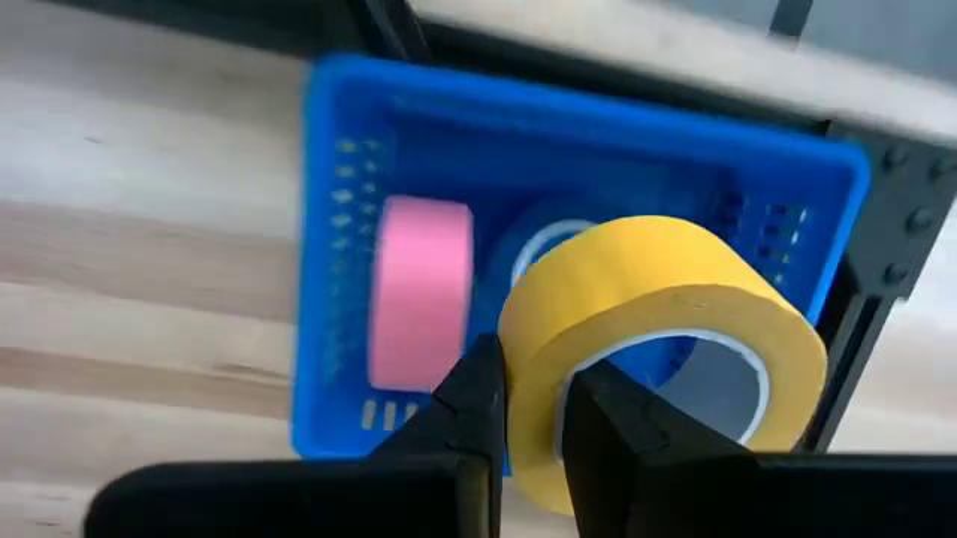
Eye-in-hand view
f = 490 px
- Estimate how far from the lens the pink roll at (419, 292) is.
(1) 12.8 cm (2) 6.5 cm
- (1) 12.8 cm
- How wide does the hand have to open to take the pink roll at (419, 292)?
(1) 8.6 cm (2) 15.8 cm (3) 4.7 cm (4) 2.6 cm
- (4) 2.6 cm
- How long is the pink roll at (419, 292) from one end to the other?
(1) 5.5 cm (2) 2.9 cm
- (1) 5.5 cm
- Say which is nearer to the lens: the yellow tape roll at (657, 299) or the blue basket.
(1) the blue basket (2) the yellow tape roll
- (2) the yellow tape roll
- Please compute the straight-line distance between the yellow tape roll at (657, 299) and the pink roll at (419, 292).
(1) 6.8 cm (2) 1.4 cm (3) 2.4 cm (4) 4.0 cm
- (1) 6.8 cm
